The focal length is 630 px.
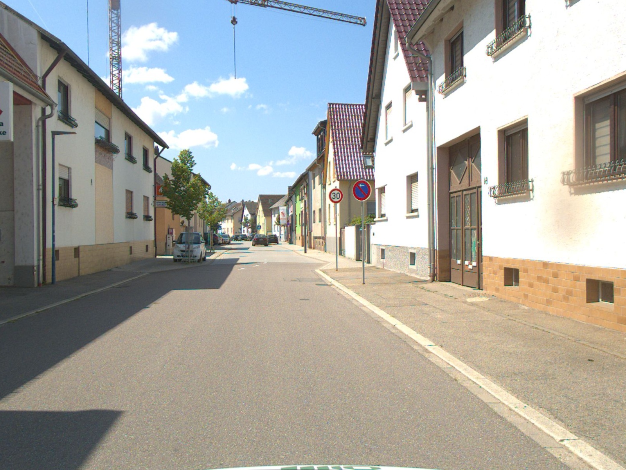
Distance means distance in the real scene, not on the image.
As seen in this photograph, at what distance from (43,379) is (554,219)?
8.37 metres

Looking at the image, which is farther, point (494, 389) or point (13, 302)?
point (13, 302)

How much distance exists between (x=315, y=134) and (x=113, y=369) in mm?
49655

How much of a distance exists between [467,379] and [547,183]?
5.66 metres

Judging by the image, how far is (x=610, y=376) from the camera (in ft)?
21.8

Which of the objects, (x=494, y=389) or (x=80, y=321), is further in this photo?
(x=80, y=321)

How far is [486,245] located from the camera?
14.1m

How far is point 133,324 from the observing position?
10804 mm

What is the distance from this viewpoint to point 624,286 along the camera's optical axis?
29.2ft

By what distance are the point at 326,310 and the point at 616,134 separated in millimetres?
6178

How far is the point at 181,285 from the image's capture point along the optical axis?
19.1 meters

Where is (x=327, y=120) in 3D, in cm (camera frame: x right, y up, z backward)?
(106, 802, -4640)

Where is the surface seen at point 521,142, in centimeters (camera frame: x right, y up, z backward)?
(426, 181, -1302)

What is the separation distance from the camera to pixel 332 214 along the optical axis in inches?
1798

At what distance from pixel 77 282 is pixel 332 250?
27.1 meters

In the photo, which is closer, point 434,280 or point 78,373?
point 78,373

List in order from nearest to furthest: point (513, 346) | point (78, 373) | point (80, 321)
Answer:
1. point (78, 373)
2. point (513, 346)
3. point (80, 321)

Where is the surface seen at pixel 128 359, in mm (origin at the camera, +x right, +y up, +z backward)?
(-2264, -1459, -7705)

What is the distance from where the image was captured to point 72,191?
21733mm

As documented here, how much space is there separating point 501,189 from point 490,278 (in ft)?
6.43

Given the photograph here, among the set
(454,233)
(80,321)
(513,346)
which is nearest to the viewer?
(513,346)

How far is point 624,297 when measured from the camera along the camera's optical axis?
8912mm

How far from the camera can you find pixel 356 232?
33685 millimetres
